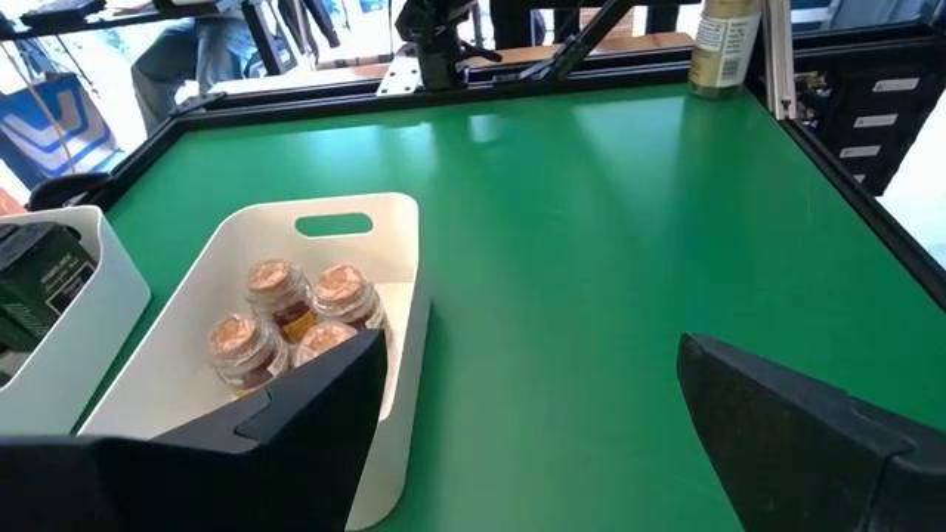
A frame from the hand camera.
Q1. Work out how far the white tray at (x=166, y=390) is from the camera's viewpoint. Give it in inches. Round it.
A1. 10 in.

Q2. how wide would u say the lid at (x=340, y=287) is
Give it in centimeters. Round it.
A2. 3 cm.

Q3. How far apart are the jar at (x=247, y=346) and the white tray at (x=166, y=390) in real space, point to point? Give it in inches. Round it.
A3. 2 in.

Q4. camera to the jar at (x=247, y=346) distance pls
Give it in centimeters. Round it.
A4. 27 cm.

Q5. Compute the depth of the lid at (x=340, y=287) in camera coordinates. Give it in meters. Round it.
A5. 0.29 m.

